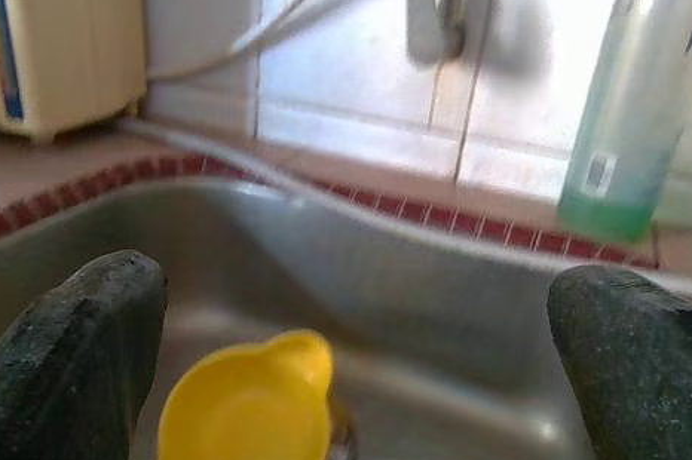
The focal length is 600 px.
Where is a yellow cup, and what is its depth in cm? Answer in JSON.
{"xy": [235, 425], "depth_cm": 38.0}
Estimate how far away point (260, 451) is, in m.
0.365
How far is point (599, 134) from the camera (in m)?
0.385
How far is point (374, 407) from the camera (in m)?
0.441
